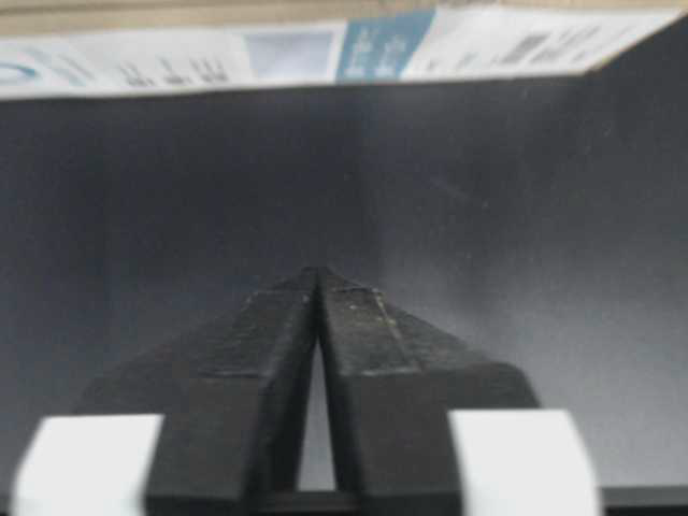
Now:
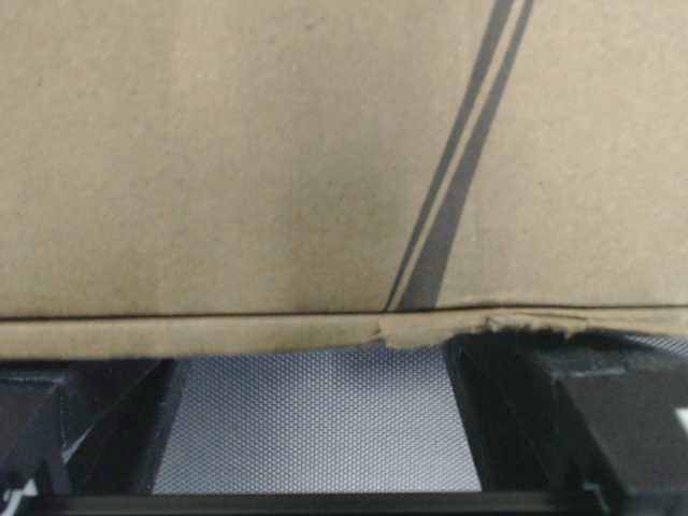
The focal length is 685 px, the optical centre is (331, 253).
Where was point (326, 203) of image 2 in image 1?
out of view
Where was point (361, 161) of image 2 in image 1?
out of view
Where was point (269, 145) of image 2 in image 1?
out of view
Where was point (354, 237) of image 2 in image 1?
out of view
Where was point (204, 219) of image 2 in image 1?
out of view
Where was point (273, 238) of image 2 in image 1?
out of view
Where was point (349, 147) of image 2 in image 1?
out of view
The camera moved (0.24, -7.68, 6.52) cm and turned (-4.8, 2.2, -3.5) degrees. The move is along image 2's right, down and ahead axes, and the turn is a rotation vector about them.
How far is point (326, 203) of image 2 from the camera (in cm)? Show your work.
Match in image 1: out of view, so can't triangulate
Depth ≈ 9.7 cm
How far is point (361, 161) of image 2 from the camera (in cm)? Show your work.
Match in image 1: out of view, so can't triangulate
Depth ≈ 9.6 cm
